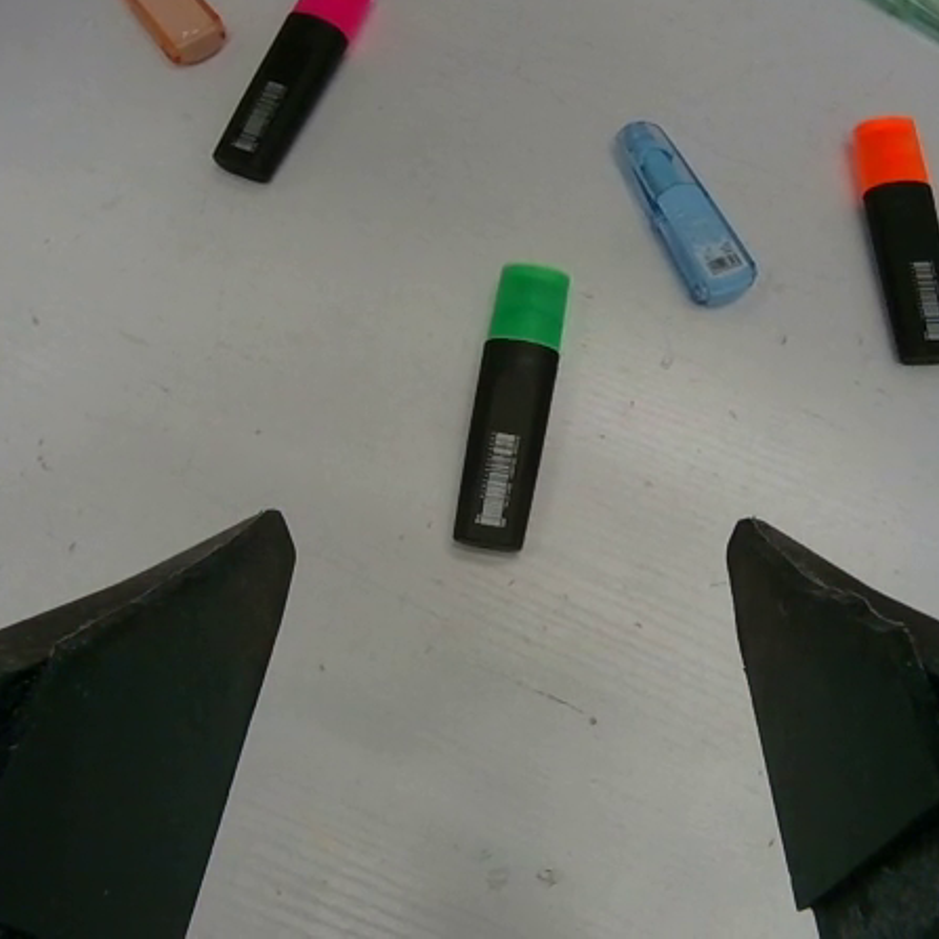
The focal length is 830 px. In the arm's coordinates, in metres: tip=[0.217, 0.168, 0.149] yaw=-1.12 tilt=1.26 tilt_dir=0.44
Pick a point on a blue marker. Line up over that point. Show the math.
Blue marker: pixel (713, 261)
Going straight down, the gripper lands at: (510, 642)
Offset right in the image ≈ 0.073 m
Offset up in the image ≈ 0.139 m
Image right, in the arm's axes = (cos(yaw), sin(yaw)) = (cos(-1.12), sin(-1.12)) = (0.436, -0.900)
Image up, in the arm's axes = (-sin(yaw), cos(yaw)) = (0.900, 0.436)
Move = offset right × image right + offset up × image up = 0.073 × (0.436, -0.900) + 0.139 × (0.900, 0.436) = (0.157, -0.005) m
Goal = tip + move = (0.217, 0.168) + (0.157, -0.005) = (0.374, 0.163) m
Distance to move = √(0.157² + (-0.005)²) = 0.157 m
Lined up already (within 0.02 m)? 0.157 ≥ 0.02, so no
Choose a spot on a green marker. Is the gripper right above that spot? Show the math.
Green marker: pixel (522, 356)
Going straight down, the gripper lands at: (510, 642)
Offset right in the image ≈ 0.002 m
Offset up in the image ≈ 0.097 m
Image right, in the arm's axes = (cos(yaw), sin(yaw)) = (cos(-1.12), sin(-1.12)) = (0.436, -0.900)
Image up, in the arm's axes = (-sin(yaw), cos(yaw)) = (0.900, 0.436)
Move = offset right × image right + offset up × image up = 0.002 × (0.436, -0.900) + 0.097 × (0.900, 0.436) = (0.088, 0.040) m
Goal = tip + move = (0.217, 0.168) + (0.088, 0.040) = (0.305, 0.208) m
Distance to move = √(0.088² + 0.040²) = 0.097 m
Lined up (within 0.02 m)? 0.097 ≥ 0.02, so no
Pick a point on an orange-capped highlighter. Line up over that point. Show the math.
Orange-capped highlighter: pixel (889, 162)
Going straight down, the gripper lands at: (510, 642)
Offset right in the image ≈ 0.148 m
Offset up in the image ≈ 0.188 m
Image right, in the arm's axes = (cos(yaw), sin(yaw)) = (cos(-1.12), sin(-1.12)) = (0.436, -0.900)
Image up, in the arm's axes = (-sin(yaw), cos(yaw)) = (0.900, 0.436)
Move = offset right × image right + offset up × image up = 0.148 × (0.436, -0.900) + 0.188 × (0.900, 0.436) = (0.234, -0.051) m
Goal = tip + move = (0.217, 0.168) + (0.234, -0.051) = (0.451, 0.117) m
Distance to move = √(0.234² + (-0.051)²) = 0.239 m
Lined up already (within 0.02 m)? 0.239 ≥ 0.02, so no
